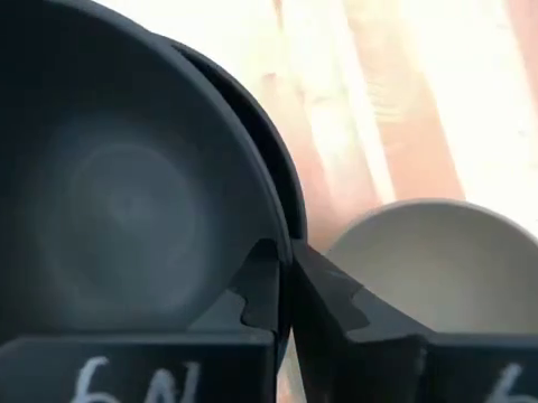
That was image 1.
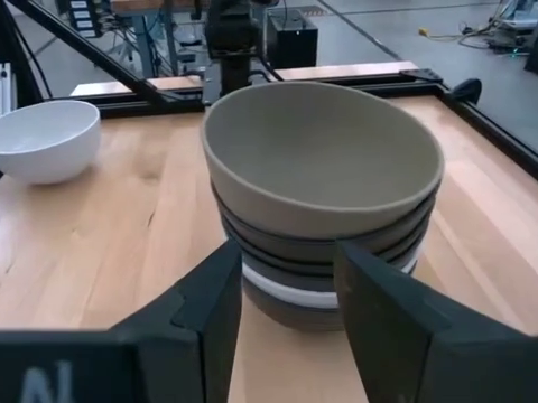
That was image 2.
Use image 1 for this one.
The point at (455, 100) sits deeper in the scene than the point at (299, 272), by 20 cm.
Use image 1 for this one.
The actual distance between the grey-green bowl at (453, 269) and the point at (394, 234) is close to 5 cm.
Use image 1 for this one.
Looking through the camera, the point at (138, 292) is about 15 cm away.
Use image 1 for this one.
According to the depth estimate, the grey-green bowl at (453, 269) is 24 cm from the camera.
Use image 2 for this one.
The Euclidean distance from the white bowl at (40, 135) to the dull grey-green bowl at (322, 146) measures 43 cm.
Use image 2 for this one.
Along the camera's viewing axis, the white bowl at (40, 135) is 52 cm out.
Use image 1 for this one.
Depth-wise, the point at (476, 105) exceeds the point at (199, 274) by 14 cm.
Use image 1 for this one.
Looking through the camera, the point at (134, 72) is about 12 cm away.
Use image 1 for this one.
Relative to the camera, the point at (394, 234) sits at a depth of 23 cm.
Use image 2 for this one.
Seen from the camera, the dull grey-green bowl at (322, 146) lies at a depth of 31 cm.
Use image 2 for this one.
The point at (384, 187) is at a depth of 28 cm.
